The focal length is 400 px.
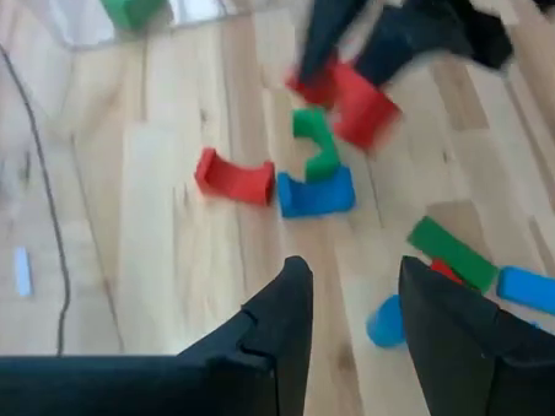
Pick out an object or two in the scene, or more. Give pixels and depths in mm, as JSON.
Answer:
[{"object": "blue cylinder", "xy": [386, 323], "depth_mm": 274}, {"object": "blue block", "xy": [314, 195], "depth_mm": 340}, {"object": "blue bar", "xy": [548, 291], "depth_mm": 294}, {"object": "red arch", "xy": [233, 179], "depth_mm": 349}, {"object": "green bar", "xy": [451, 255], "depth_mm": 311}]

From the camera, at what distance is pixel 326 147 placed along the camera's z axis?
0.339 meters

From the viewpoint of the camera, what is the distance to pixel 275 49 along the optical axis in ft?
1.389

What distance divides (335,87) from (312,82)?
0.043 ft

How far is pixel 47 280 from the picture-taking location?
32.9 centimetres

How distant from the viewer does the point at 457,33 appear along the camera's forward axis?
0.202 metres

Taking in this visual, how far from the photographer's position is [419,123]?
38.1 cm

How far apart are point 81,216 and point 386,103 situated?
0.910 ft

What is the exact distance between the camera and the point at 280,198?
0.321 metres

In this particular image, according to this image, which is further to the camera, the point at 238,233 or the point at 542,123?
the point at 542,123

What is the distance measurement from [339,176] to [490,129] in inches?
6.83

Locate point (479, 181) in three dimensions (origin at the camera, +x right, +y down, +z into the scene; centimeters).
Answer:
(18.8, -2.5, 35.3)

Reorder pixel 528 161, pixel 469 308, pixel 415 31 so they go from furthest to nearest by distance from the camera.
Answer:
pixel 528 161
pixel 415 31
pixel 469 308

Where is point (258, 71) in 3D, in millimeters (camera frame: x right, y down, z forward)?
(-19, -140, 412)

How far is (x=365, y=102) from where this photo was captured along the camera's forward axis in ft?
0.604

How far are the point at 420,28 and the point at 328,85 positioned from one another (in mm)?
64

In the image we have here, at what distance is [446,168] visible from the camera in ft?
1.179

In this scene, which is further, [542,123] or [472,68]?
[472,68]
